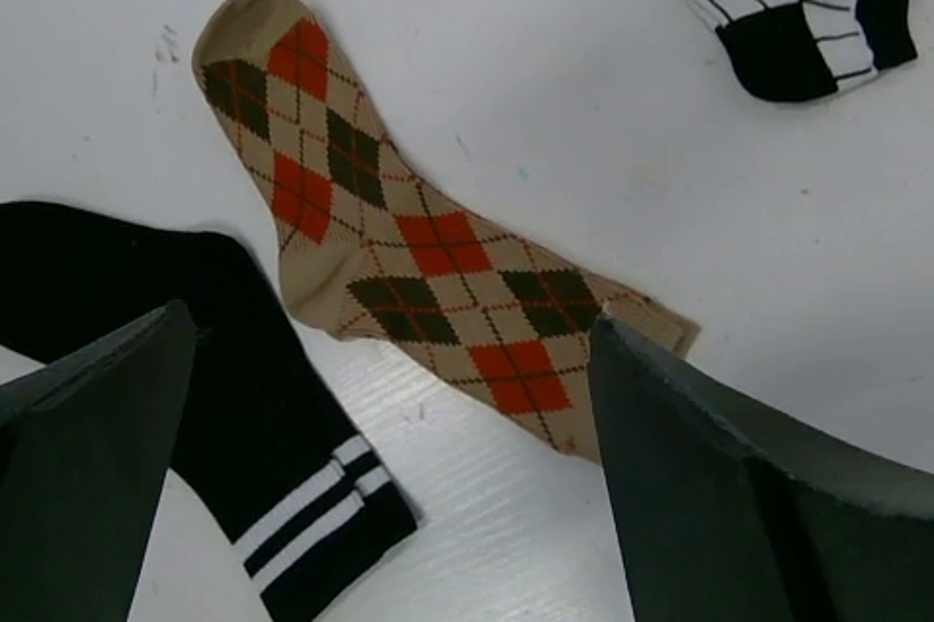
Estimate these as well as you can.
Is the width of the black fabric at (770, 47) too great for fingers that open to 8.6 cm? nope
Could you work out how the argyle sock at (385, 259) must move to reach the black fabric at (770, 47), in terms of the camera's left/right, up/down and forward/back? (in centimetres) right by 17.8 cm / up by 9.7 cm / back by 3.1 cm
